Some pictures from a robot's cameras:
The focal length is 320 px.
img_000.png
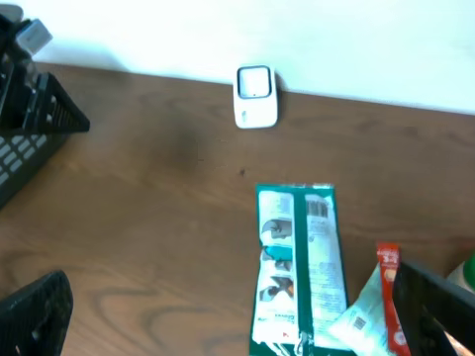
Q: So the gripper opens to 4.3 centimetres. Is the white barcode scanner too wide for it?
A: Yes.
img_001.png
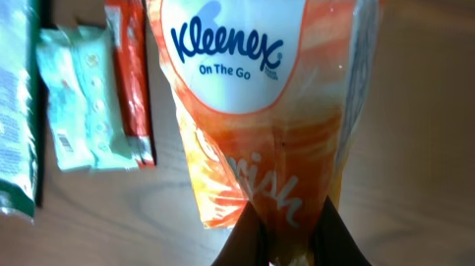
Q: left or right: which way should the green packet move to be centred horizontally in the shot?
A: right
